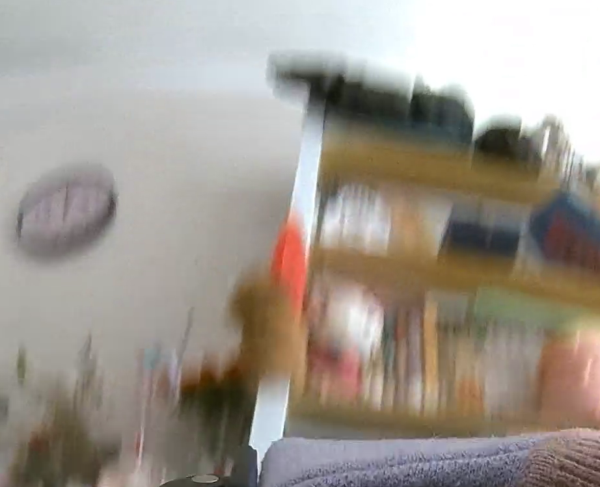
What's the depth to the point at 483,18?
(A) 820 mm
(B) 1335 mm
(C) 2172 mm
(B)
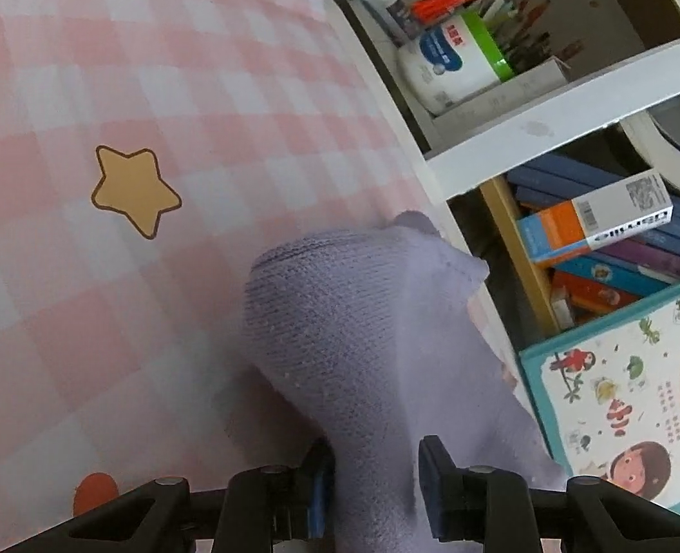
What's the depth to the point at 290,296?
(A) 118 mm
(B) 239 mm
(A)
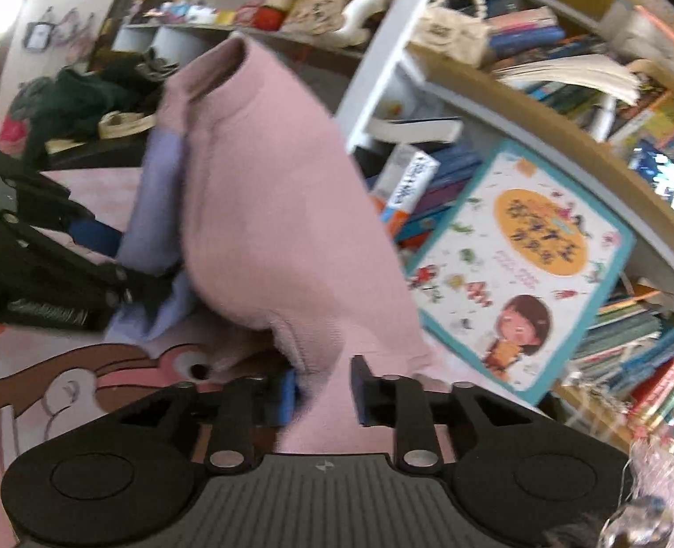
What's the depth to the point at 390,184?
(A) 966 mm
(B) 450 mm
(B)
